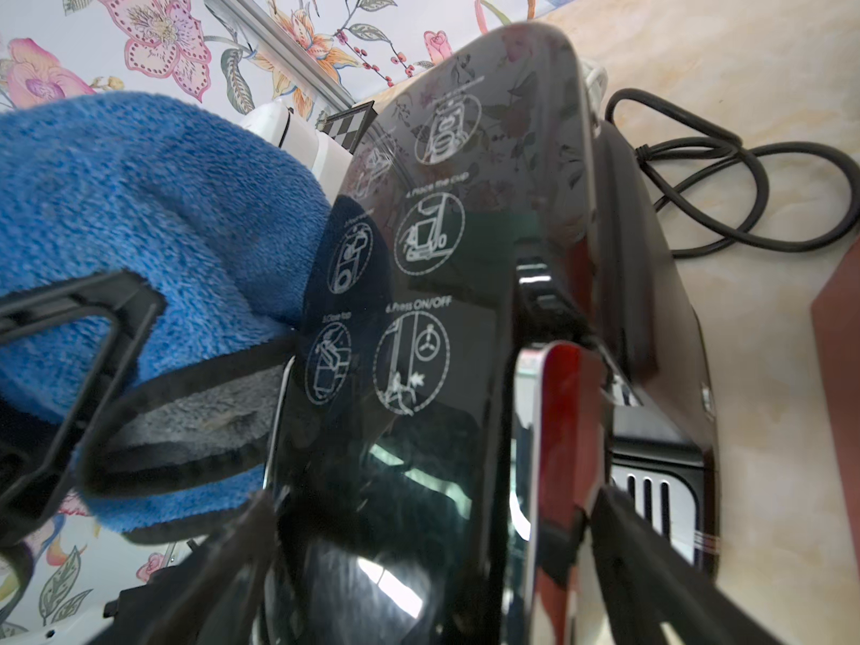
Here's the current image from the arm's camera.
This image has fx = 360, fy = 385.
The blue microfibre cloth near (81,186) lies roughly 0.121 m from the fingertips.
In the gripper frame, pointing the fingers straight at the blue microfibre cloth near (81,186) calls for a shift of 0.091 m left and 0.073 m up.
